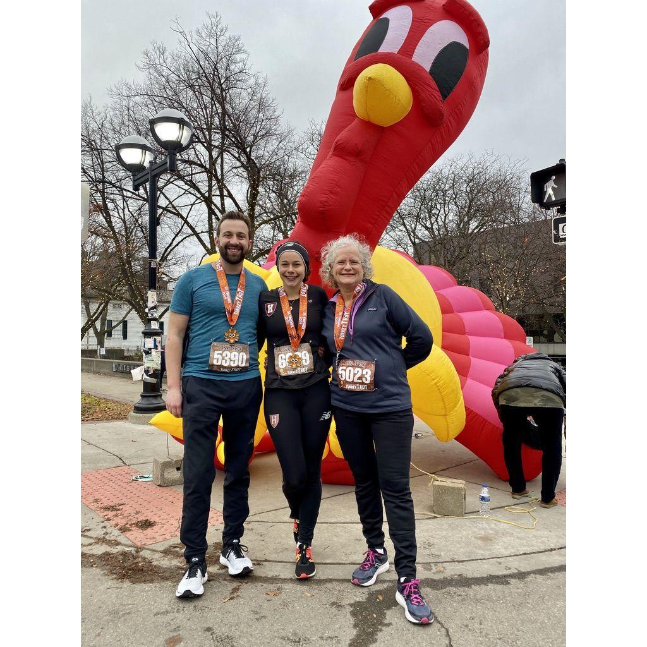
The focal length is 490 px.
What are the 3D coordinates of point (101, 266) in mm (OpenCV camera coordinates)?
(-8087, -2082, 18016)

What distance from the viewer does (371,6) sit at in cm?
487

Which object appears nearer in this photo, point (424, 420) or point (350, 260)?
point (350, 260)

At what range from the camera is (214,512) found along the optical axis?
4090 mm

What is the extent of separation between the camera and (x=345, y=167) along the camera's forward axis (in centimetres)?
422

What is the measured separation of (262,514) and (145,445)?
337 cm

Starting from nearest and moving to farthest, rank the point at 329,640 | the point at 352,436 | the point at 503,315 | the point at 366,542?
the point at 329,640 → the point at 352,436 → the point at 366,542 → the point at 503,315

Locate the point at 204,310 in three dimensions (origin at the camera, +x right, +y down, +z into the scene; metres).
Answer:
(-0.70, -0.08, 2.92)

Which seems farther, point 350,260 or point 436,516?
point 436,516

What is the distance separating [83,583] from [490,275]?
1961 centimetres

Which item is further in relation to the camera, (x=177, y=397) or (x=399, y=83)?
(x=399, y=83)

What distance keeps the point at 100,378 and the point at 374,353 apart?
18.2 metres

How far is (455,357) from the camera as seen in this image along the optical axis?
522 centimetres

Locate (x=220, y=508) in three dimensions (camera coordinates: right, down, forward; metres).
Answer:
(-0.87, 1.56, 4.18)

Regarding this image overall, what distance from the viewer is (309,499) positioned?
3.01 meters

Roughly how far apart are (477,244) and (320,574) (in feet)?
65.2

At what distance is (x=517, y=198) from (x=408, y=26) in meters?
18.6

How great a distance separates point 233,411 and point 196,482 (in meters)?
0.45

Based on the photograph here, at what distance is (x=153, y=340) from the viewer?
9.37 m

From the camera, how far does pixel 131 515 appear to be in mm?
4027

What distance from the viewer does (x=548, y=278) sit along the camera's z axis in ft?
71.9

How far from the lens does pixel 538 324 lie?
30.4 m

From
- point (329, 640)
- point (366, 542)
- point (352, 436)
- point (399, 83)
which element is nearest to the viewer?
point (329, 640)
